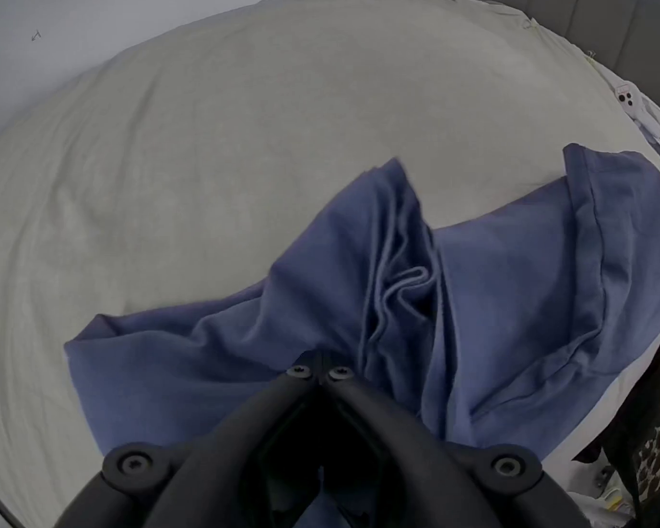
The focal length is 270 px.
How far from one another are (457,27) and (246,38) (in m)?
0.390

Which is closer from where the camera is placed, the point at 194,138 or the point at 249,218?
the point at 249,218

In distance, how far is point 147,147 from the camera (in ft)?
0.659

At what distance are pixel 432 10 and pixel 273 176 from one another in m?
0.614

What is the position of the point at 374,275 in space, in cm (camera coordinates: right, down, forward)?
(2.1, 0.5, 12.7)

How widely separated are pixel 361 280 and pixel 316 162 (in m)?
0.099

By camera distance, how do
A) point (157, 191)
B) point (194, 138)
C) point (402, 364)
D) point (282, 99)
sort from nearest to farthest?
point (402, 364) < point (157, 191) < point (194, 138) < point (282, 99)

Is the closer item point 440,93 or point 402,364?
point 402,364

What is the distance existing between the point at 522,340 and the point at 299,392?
121 millimetres

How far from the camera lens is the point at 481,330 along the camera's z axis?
121 millimetres

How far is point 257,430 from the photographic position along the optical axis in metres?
0.062

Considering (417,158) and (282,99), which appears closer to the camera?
(417,158)

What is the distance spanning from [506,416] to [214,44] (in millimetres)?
583

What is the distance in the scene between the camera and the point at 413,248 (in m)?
0.135

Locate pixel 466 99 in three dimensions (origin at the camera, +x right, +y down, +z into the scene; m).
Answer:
(0.144, -0.166, 0.223)

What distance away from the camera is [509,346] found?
0.395 ft

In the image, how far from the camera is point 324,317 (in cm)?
12.6

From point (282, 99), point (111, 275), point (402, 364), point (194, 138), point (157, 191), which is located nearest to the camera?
point (402, 364)

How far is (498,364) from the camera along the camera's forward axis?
11.7 centimetres

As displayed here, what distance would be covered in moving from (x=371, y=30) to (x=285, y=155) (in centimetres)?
33.0

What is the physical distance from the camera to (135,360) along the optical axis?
0.371 feet

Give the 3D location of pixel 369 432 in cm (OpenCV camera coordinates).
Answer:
(1.1, 4.6, 6.6)

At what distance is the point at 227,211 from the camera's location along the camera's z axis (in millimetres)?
165
